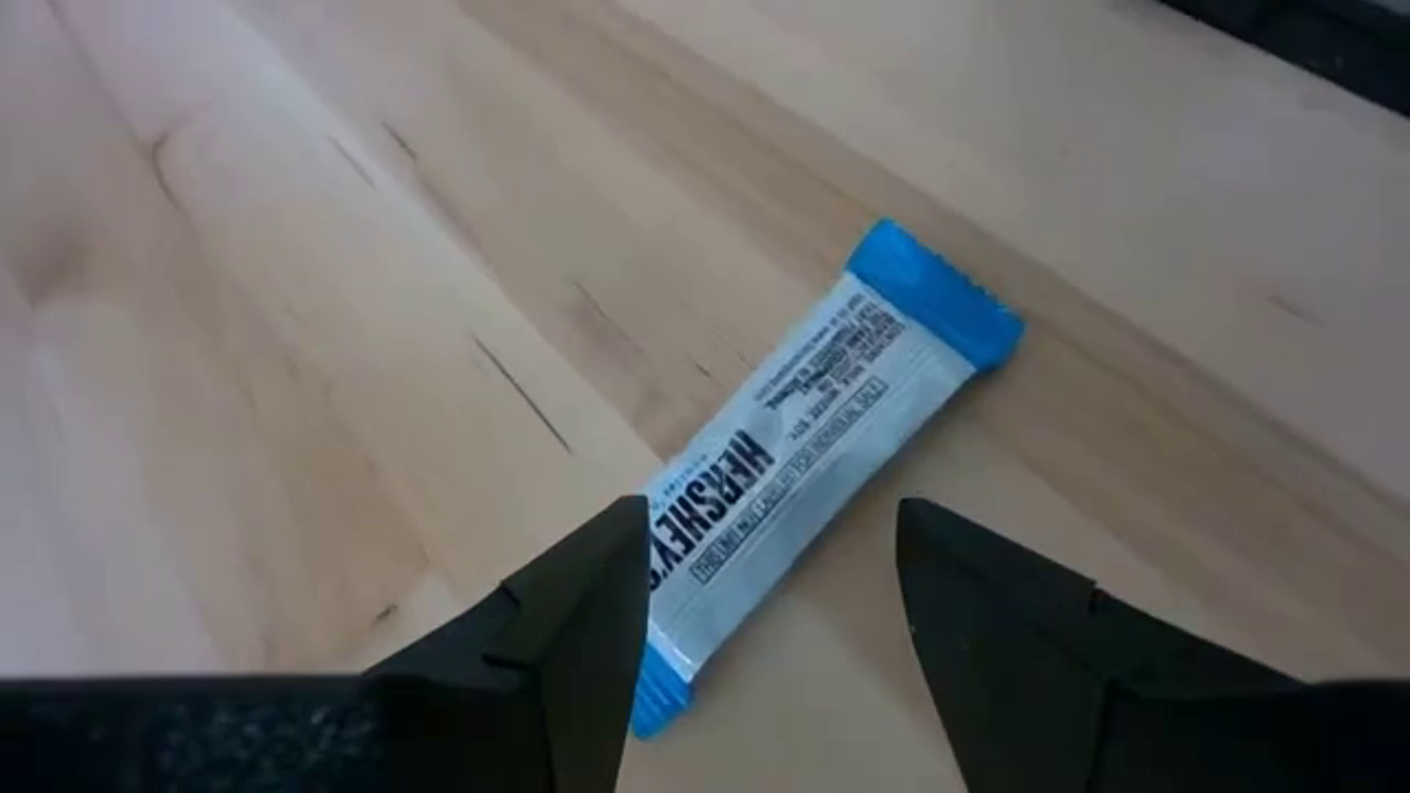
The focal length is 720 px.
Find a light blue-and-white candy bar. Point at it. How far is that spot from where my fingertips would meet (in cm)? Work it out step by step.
Where the fingertips would meet: at (777, 527), depth ≈ 11.0 cm
Light blue-and-white candy bar: at (805, 450), depth ≈ 11.9 cm
Forward = object depth - fingertip depth = 11.9 - 11.0 = 0.9 cm
Right of the fingertips ≈ 0.5 cm
Down from the fingertips ≈ -1.1 cm
Straight-line distance = √(forward² + right² + down²) = √(0.9² + 0.5² + (-1.1)²) = 1.5 cm
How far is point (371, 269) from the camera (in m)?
0.165
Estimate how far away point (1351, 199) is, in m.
0.127
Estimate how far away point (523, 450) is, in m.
0.141
